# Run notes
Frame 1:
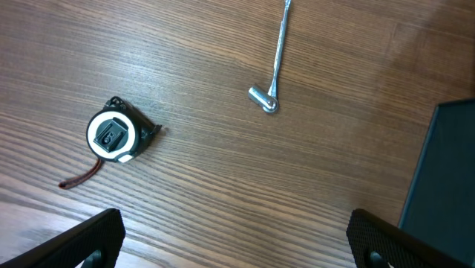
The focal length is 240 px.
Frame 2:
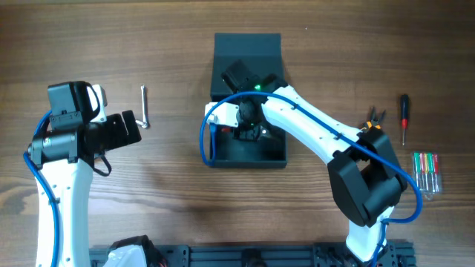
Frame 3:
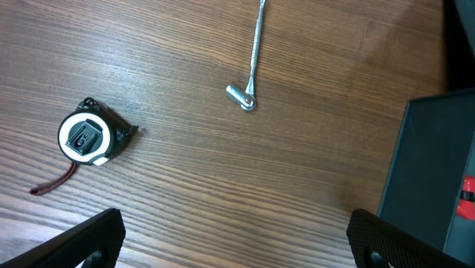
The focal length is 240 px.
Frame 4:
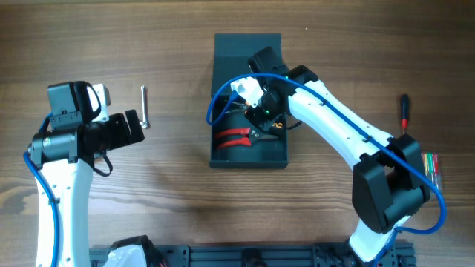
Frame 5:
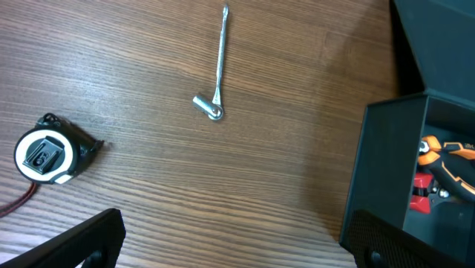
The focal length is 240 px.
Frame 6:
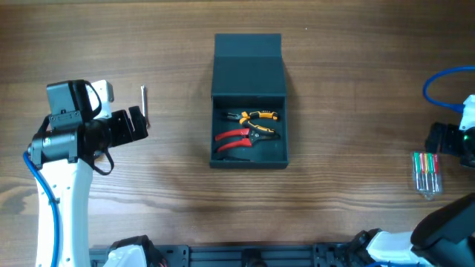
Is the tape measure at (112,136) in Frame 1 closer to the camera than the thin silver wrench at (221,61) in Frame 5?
Yes.
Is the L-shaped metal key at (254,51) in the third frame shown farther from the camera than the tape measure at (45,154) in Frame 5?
Yes.
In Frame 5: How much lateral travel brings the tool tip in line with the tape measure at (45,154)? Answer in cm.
17.0 to the left
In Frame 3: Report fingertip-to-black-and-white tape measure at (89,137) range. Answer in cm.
18.7
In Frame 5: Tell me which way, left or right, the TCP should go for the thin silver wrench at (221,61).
left
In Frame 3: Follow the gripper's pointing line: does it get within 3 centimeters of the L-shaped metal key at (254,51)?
No.
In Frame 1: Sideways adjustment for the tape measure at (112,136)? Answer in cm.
11.8 to the left
